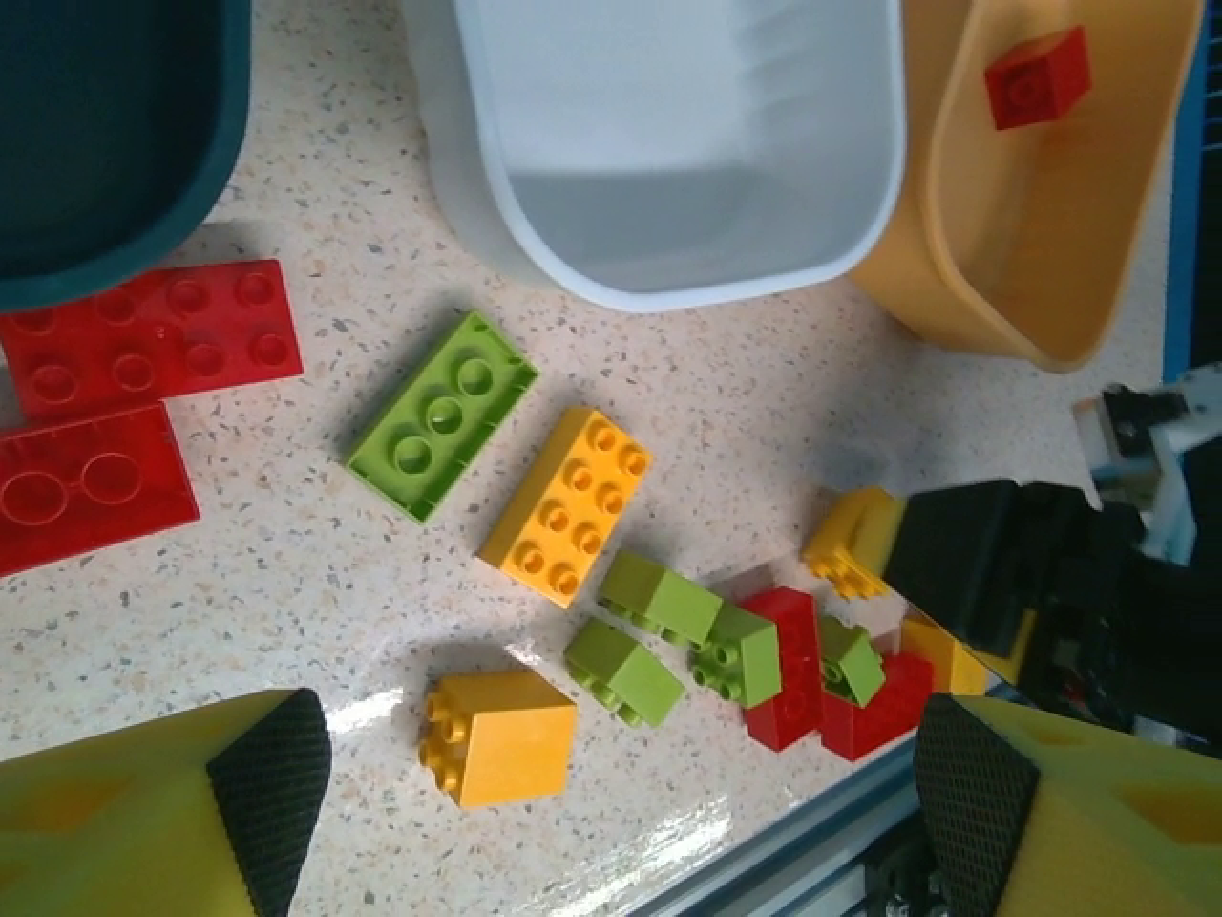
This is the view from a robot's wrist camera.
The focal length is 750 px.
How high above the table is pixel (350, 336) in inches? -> 0.0
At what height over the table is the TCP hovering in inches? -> 6.5
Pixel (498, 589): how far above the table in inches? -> 0.0
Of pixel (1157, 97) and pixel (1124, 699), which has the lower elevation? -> pixel (1157, 97)
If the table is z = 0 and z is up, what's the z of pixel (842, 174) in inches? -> 1.8
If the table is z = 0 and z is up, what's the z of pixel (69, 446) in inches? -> 0.8
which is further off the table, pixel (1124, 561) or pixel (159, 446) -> pixel (1124, 561)
